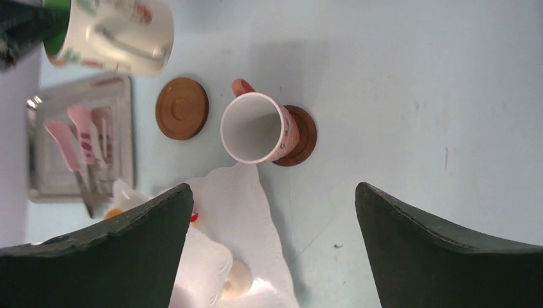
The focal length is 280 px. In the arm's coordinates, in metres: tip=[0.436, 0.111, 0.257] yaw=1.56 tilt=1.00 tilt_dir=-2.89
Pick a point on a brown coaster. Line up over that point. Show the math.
Brown coaster: pixel (303, 137)
Where the gripper would land: (344, 176)
Gap right in the picture ≈ -0.055 m
Gap up in the picture ≈ 0.056 m
Picture right, in the arm's axes = (cos(yaw), sin(yaw)) = (cos(1.56), sin(1.56)) = (0.011, 1.000)
Picture up, in the arm's axes = (-sin(yaw), cos(yaw)) = (-1.000, 0.011)
Move = gap right · picture right + gap up · picture up = -0.055 · (0.011, 1.000) + 0.056 · (-1.000, 0.011) = (-0.057, -0.054) m
Goal = tip + move = (0.436, 0.111) + (-0.057, -0.054) = (0.379, 0.057) m
Length of the move = √((-0.057)² + (-0.054)²) = 0.079 m
Lined up before moving (within 0.02 m)? 0.079 ≥ 0.02, so no
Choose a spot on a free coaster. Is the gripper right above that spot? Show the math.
Free coaster: pixel (183, 108)
Where the gripper would land: (344, 176)
Gap right in the picture ≈ -0.272 m
Gap up in the picture ≈ 0.121 m
Picture right, in the arm's axes = (cos(yaw), sin(yaw)) = (cos(1.56), sin(1.56)) = (0.011, 1.000)
Picture up, in the arm's axes = (-sin(yaw), cos(yaw)) = (-1.000, 0.011)
Move = gap right · picture right + gap up · picture up = -0.272 · (0.011, 1.000) + 0.121 · (-1.000, 0.011) = (-0.124, -0.271) m
Goal = tip + move = (0.436, 0.111) + (-0.124, -0.271) = (0.312, -0.160) m
Length of the move = √((-0.124)² + (-0.271)²) = 0.298 m
Lined up (within 0.02 m)? 0.298 ≥ 0.02, so no
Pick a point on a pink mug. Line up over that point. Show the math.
Pink mug: pixel (253, 128)
Where the gripper would land: (344, 176)
Gap right in the picture ≈ -0.109 m
Gap up in the picture ≈ 0.067 m
Picture right, in the arm's axes = (cos(yaw), sin(yaw)) = (cos(1.56), sin(1.56)) = (0.011, 1.000)
Picture up, in the arm's axes = (-sin(yaw), cos(yaw)) = (-1.000, 0.011)
Move = gap right · picture right + gap up · picture up = -0.109 · (0.011, 1.000) + 0.067 · (-1.000, 0.011) = (-0.068, -0.108) m
Goal = tip + move = (0.436, 0.111) + (-0.068, -0.108) = (0.368, 0.003) m
Length of the move = √((-0.068)² + (-0.108)²) = 0.128 m
Lined up before moving (within 0.02 m)? 0.128 ≥ 0.02, so no
